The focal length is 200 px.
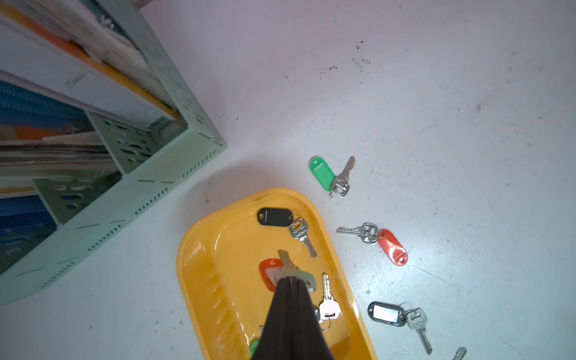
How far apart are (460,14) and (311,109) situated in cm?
23.8

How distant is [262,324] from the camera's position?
0.267 meters

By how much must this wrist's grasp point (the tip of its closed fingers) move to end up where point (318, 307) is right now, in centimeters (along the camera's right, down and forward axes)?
(3.9, 10.8, 16.8)

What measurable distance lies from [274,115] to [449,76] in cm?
24.3

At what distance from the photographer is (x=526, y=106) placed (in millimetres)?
265

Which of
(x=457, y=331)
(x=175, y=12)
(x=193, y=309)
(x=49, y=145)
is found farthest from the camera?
(x=175, y=12)

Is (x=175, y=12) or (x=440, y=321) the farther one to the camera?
(x=175, y=12)

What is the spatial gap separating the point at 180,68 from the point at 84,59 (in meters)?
0.164

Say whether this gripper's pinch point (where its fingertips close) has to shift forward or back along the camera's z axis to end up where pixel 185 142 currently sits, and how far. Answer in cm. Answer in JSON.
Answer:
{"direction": "forward", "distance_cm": 10.9}

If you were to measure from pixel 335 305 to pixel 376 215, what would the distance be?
0.122m

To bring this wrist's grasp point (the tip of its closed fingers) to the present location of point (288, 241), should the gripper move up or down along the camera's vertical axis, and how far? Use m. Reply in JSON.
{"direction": "down", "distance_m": 0.030}

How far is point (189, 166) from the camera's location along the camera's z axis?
25.7 centimetres

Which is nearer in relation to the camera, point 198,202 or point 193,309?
point 193,309

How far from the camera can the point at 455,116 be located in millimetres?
269

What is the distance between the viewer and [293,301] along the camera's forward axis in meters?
0.077

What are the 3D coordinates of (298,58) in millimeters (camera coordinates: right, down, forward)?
(14, -157, 286)

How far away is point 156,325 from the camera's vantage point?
27.7 centimetres

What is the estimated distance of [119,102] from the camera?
203 millimetres

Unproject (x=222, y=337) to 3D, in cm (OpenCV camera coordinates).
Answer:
(-7.8, 17.8, 23.8)

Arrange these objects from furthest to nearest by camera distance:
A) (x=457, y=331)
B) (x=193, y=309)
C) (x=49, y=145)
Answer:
(x=457, y=331) → (x=193, y=309) → (x=49, y=145)

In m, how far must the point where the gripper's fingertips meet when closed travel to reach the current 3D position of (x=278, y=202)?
0.179

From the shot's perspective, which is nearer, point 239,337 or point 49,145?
point 49,145

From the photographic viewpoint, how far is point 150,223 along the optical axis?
28.4 centimetres

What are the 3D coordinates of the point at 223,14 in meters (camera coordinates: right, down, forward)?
(-0.096, -0.225, 0.297)

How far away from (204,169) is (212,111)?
7.9 cm

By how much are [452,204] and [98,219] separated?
426 millimetres

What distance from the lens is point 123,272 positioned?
28.3 cm
